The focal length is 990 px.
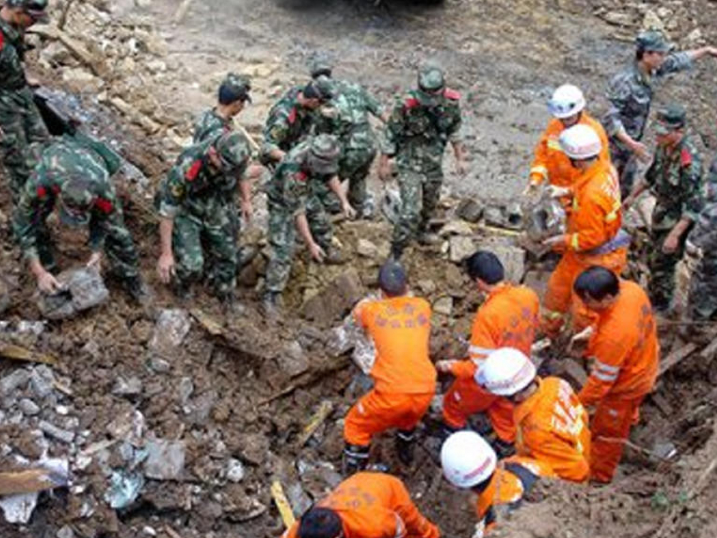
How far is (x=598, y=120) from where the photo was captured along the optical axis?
11.2m

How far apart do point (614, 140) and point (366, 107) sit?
227cm

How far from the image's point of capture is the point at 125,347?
6.90 metres

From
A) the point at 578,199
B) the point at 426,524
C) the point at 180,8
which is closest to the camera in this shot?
the point at 426,524

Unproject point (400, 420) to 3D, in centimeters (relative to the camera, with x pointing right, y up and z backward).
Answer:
(28, -100, -650)

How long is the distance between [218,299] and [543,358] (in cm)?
255

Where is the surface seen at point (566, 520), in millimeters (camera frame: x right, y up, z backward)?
(1047, -1270, -4972)

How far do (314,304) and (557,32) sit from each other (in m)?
6.97

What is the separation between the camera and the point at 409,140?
856cm

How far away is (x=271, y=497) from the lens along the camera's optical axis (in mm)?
6631

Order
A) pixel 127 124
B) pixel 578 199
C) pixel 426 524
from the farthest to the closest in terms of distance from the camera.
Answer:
pixel 127 124
pixel 578 199
pixel 426 524

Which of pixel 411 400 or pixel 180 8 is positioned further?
pixel 180 8

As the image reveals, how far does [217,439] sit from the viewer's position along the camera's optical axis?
6732mm

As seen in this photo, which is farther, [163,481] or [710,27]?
[710,27]

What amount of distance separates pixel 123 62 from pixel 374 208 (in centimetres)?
399

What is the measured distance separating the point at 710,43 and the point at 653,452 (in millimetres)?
8446

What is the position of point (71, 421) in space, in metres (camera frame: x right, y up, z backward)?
(-1.85, -0.98, -6.34)

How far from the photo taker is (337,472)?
6.98 m

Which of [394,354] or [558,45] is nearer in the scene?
[394,354]

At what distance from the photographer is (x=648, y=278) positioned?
8.54 meters

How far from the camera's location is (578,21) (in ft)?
44.5

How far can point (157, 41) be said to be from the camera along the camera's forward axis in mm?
12102

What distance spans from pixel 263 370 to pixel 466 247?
2.45m
